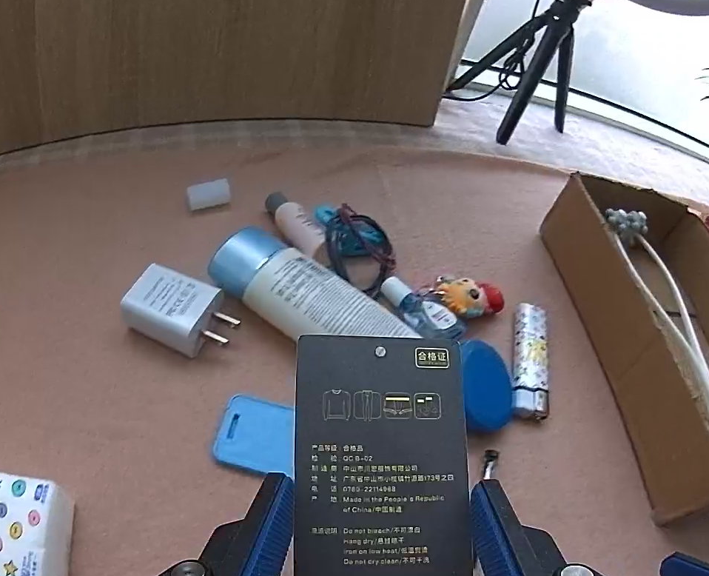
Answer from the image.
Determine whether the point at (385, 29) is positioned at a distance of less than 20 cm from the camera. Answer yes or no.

no

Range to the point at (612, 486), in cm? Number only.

21.9

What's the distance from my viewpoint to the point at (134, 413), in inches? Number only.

8.0

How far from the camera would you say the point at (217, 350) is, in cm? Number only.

23.5

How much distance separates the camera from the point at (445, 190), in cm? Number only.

36.8

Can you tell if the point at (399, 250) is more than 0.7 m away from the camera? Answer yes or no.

no

